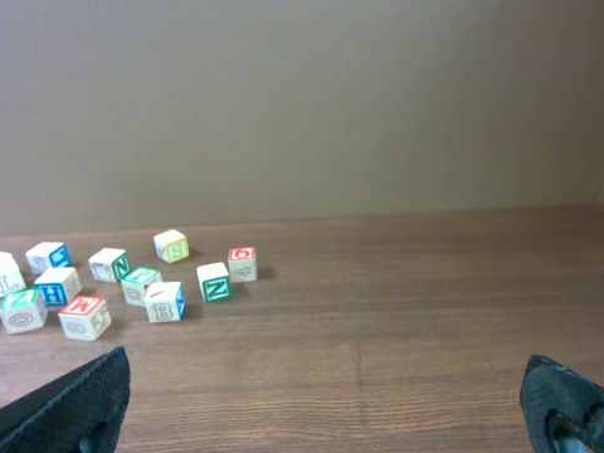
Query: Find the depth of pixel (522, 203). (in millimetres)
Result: 641 millimetres
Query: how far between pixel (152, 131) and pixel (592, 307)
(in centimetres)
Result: 57.6 centimetres
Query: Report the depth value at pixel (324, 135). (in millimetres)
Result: 585 millimetres
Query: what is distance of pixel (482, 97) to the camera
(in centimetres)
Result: 56.8 centimetres
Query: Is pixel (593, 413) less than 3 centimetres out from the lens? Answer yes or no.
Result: no
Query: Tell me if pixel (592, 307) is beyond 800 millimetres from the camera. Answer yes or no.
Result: no
